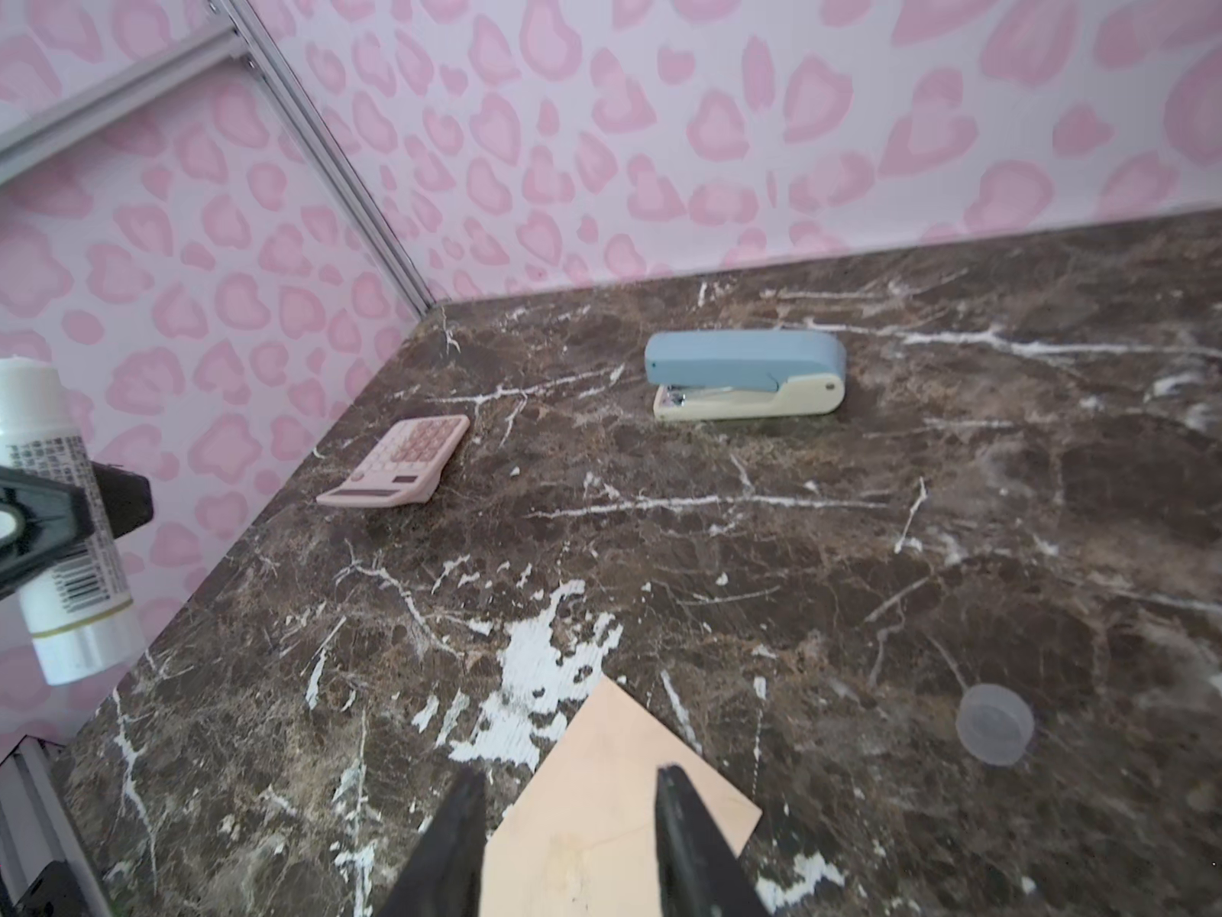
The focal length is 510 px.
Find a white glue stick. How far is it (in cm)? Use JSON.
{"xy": [8, 396], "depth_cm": 14.8}
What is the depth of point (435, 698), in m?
0.38
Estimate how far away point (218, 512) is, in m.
0.70
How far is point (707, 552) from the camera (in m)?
0.36
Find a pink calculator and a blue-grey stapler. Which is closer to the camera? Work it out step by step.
Pink calculator: at (395, 479), depth ≈ 53.3 cm
Blue-grey stapler: at (720, 374), depth ≈ 40.3 cm
Depths: 40.3 < 53.3
Closer: blue-grey stapler
